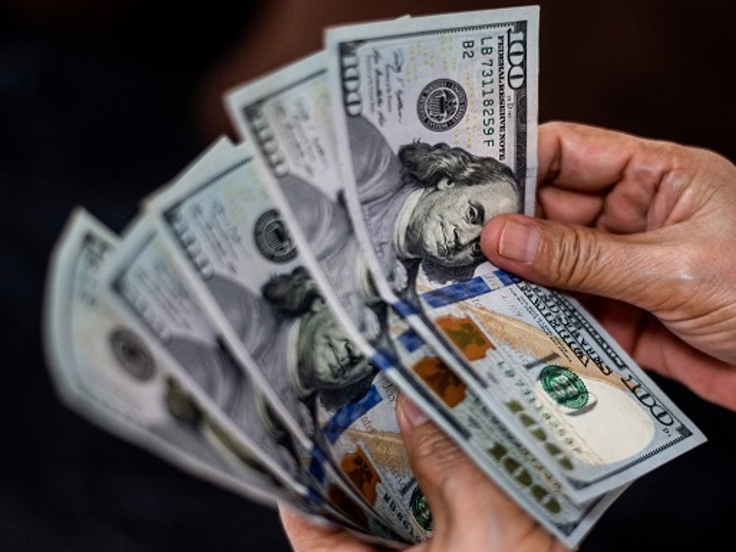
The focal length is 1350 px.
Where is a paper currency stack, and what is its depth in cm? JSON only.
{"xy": [355, 294], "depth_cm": 37.7}
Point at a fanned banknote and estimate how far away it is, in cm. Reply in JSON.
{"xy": [343, 270], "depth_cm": 37.5}
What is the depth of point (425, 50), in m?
0.377
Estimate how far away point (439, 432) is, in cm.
35.8
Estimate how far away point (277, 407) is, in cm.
35.6
